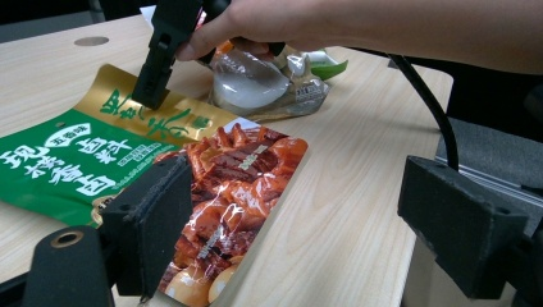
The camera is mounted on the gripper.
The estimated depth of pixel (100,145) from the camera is 23 cm.
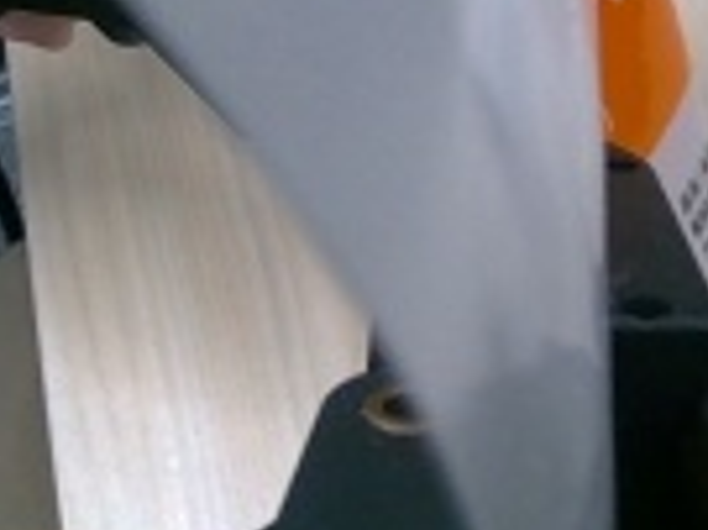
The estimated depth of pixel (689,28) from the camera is 26 cm.
